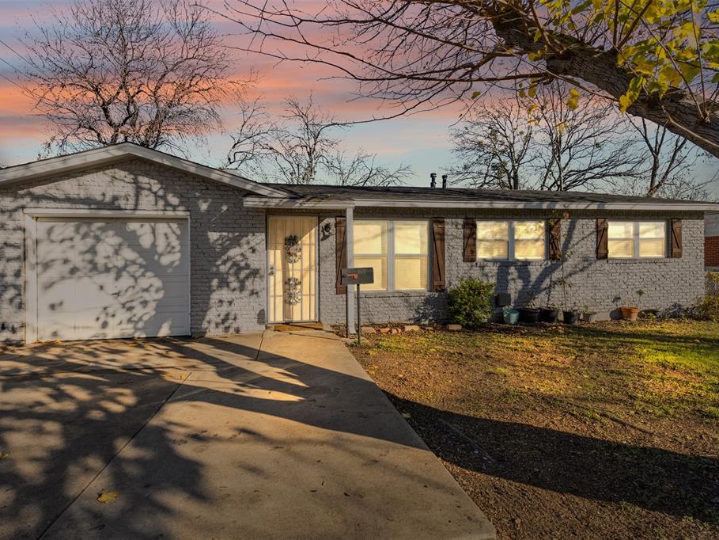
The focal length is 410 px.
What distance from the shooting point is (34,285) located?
7404 mm

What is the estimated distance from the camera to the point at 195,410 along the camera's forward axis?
13.9ft

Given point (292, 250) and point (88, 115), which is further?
point (88, 115)

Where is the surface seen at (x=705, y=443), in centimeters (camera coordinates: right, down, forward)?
(316, 159, 388)

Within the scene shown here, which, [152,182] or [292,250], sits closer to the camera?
[152,182]

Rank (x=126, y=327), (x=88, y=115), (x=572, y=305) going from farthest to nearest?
1. (x=88, y=115)
2. (x=572, y=305)
3. (x=126, y=327)

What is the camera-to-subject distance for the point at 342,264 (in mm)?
9321

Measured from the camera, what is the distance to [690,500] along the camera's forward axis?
2962 millimetres

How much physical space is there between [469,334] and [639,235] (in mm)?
6142

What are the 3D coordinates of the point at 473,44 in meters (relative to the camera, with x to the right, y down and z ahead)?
(1.25, -2.48, 4.60)

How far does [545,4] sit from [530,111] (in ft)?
3.01

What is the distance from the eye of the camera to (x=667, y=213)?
1153cm

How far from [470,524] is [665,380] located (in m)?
4.96

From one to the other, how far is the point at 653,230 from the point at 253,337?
11000mm

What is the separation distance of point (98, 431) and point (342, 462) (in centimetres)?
232

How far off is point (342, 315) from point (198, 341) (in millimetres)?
3177

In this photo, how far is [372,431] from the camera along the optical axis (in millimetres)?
3738

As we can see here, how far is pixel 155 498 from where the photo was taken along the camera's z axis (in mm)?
2678

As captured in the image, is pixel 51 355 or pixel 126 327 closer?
pixel 51 355

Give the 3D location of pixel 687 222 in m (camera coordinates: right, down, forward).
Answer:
(9.06, -1.32, 11.69)

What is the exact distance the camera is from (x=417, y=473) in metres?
3.03

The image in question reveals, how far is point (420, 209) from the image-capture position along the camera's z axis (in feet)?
32.5

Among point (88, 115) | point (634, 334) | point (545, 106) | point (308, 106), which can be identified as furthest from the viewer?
point (308, 106)
